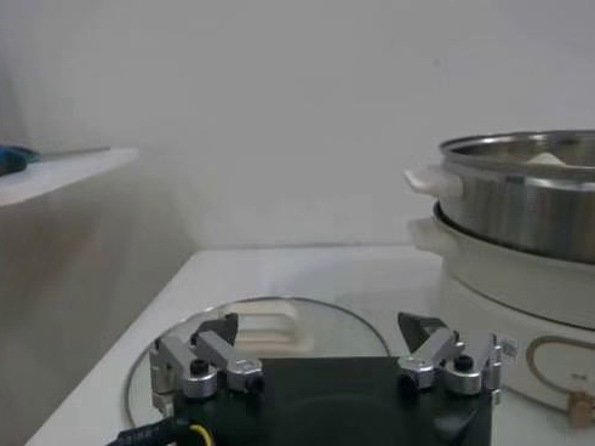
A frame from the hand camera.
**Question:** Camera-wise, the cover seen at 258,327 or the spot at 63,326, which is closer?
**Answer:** the cover seen at 258,327

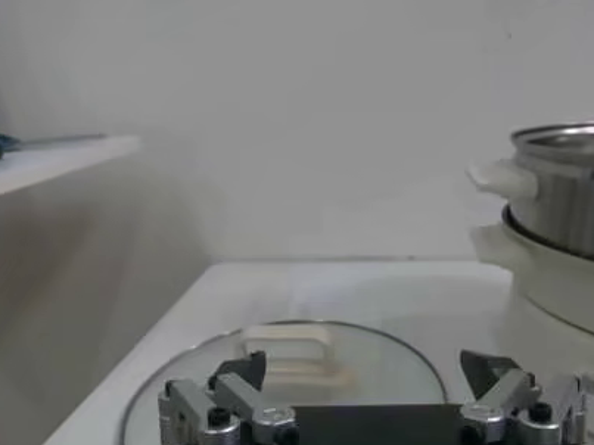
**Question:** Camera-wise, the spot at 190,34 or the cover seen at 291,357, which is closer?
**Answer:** the cover seen at 291,357

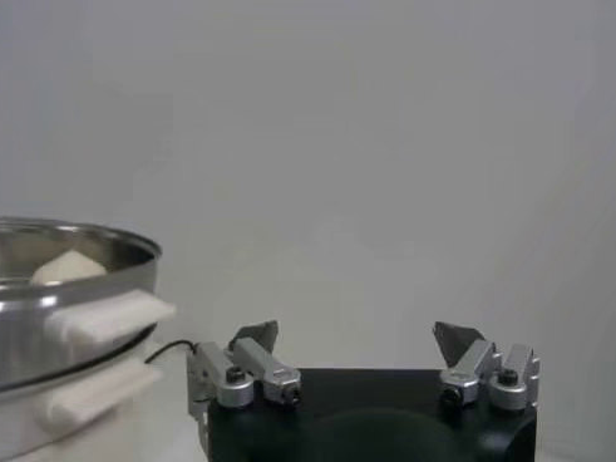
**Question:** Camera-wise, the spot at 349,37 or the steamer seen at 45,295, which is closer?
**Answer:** the steamer seen at 45,295

